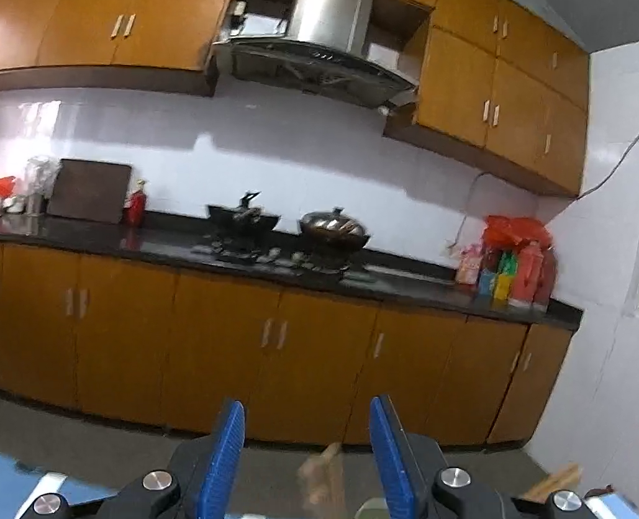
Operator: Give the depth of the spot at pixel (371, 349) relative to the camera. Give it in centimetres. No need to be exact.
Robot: 148
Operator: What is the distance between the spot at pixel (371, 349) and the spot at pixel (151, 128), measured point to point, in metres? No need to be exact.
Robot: 1.47
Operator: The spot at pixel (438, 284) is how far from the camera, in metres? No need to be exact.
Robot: 1.94
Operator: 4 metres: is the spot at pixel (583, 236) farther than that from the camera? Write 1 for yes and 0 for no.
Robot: 0
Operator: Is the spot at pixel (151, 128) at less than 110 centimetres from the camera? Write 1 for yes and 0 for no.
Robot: 0
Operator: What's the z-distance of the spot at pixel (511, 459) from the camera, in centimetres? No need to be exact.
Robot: 169
